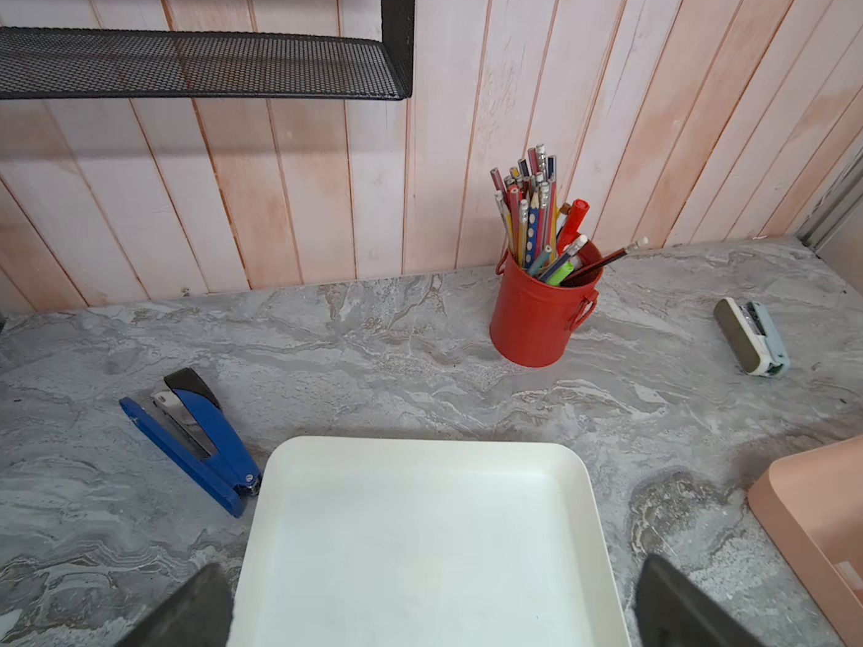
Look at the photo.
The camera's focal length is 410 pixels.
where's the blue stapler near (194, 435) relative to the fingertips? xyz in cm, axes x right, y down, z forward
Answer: (-20.8, 2.7, 26.6)
